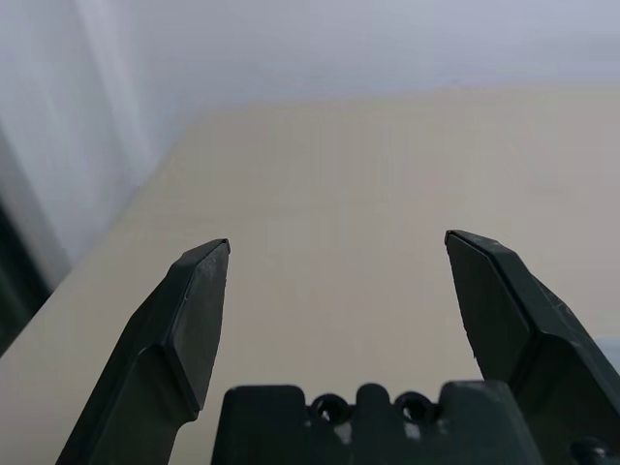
Operator: How far from the camera would you say the spot at pixel (566, 345) is? (in inches)
Robot: approx. 2.9 in
Operator: How far off is the spot at pixel (147, 337) from whoever took this picture? (in inches)
Robot: approx. 3.2 in
Operator: Please estimate how far the spot at pixel (527, 388) lies from the spot at pixel (123, 349). (in inches)
Robot: approx. 3.5 in
Operator: Work out how far the spot at pixel (563, 406) is from the camera's viewpoint. (in inches)
Robot: approx. 3.0 in
Operator: Estimate depth: the spot at pixel (527, 388). (in inches)
Robot: approx. 3.3 in
